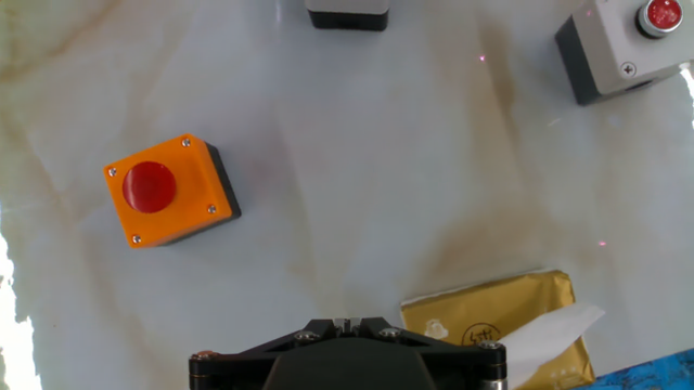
Which sits closer to the camera, the orange box @ <168, 190> or the surface at <394, 224>, in this frame?
=> The orange box @ <168, 190>.
i need the depth for the surface at <615, 363>
Give it in metres.
=> 0.430 m.
Tell me whether the surface at <229, 23> is closer to the camera than the surface at <517, 364>. Reply YES or NO.
=> NO.
Along the viewing direction, how far away is the surface at <578, 268> (metres)?
=> 0.438 m.
depth of the surface at <502, 28>
Give it in metres.
=> 0.456 m.
The surface at <595, 197> — depth (metres)?
=> 0.441 m.
